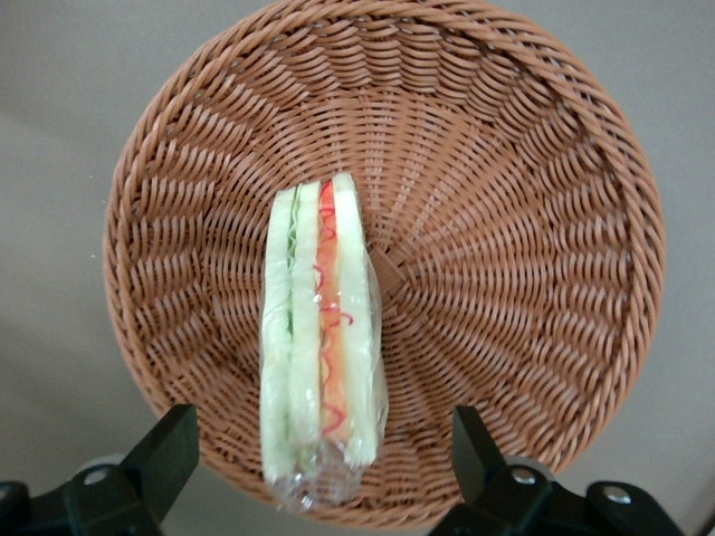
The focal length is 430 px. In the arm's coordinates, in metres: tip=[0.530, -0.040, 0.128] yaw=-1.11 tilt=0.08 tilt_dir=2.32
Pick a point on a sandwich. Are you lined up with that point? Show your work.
Sandwich: at (318, 334)
Where the gripper would land: (331, 400)
Offset right in the image ≈ -0.007 m
Offset up in the image ≈ 0.024 m
Image right, in the arm's axes = (cos(yaw), sin(yaw)) = (cos(-1.11), sin(-1.11)) = (0.445, -0.896)
Image up, in the arm's axes = (-sin(yaw), cos(yaw)) = (0.896, 0.445)
Move = offset right · image right + offset up · image up = -0.007 · (0.445, -0.896) + 0.024 · (0.896, 0.445) = (0.018, 0.017) m
Target = tip + move = (0.530, -0.040) + (0.018, 0.017) = (0.548, -0.023) m
Length of the move = √(0.018² + 0.017²) = 0.025 m
Lined up (within 0.02 m)? 0.025 ≥ 0.02, so no
